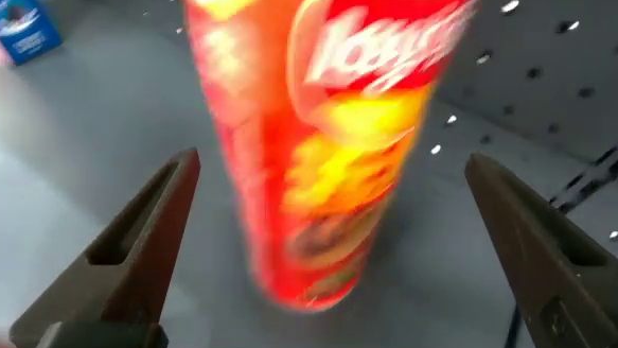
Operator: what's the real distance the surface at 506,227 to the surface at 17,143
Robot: 31.7 centimetres
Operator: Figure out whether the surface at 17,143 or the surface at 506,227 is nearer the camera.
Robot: the surface at 506,227
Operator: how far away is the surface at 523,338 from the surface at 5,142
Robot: 36.4 centimetres
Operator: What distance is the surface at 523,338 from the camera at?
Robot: 18.3 centimetres
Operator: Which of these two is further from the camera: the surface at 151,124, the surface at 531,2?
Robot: the surface at 151,124
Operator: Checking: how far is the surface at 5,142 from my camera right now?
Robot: 25.8 centimetres
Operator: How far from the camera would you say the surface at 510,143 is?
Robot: 20.6 centimetres
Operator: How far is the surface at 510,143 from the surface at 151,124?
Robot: 25.1 centimetres
